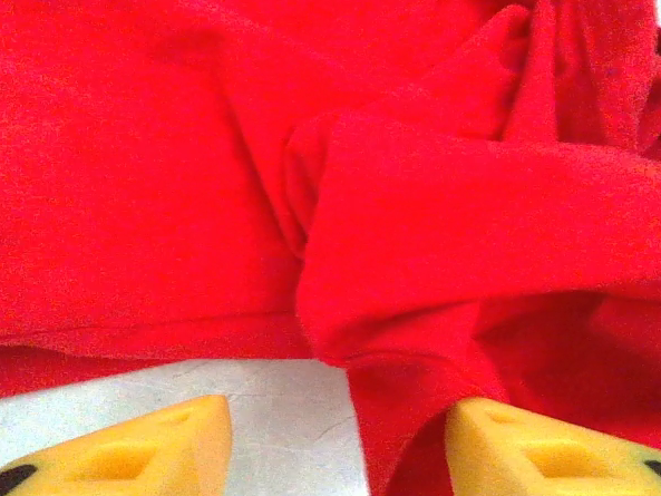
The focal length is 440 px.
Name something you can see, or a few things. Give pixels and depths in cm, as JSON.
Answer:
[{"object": "t-shirt", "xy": [430, 207], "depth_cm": 11.2}]

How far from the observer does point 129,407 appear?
0.460 ft

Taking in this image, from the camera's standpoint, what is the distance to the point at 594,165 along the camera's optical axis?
0.340 ft

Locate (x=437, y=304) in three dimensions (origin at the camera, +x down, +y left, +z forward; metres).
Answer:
(0.014, -0.026, 0.104)

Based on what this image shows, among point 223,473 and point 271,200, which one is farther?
point 271,200

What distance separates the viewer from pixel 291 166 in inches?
5.90

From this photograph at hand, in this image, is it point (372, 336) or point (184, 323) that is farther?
point (184, 323)

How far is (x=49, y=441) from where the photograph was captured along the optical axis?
131 mm

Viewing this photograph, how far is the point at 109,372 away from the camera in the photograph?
0.14 m

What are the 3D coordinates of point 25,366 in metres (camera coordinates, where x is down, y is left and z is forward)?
(0.035, 0.091, 0.129)

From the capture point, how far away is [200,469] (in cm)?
7.4

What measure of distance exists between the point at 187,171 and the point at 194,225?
1.9 cm

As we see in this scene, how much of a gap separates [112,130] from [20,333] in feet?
0.21

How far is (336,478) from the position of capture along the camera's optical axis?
0.509 feet

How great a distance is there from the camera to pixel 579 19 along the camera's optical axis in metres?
0.20

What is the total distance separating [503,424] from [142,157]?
0.12 meters

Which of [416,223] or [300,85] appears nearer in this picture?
[416,223]

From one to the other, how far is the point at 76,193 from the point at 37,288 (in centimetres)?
2.8
